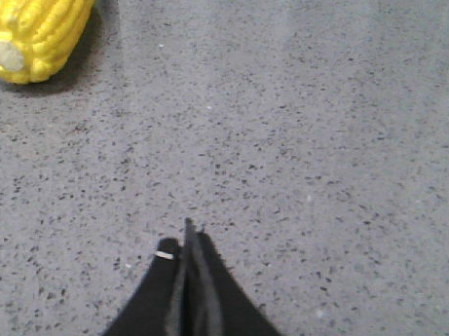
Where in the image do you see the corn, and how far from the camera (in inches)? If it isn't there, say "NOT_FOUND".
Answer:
(46, 12), 10.0 inches
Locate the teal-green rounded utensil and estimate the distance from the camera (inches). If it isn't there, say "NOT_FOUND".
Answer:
NOT_FOUND
